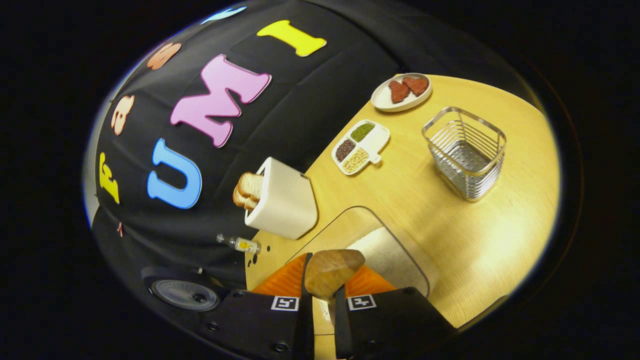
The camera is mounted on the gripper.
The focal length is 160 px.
Find the distance between the toaster @ [282, 199] and the camera. Use millimeters. Just the number. 351
Check whether the spot at pixel [258, 148] lies at a greater depth than the spot at pixel [388, 269]. True or false? true
Tell me how far into the scene the spot at pixel [423, 177] sits, measured from the camera. Use millimeters. Just the number. 247
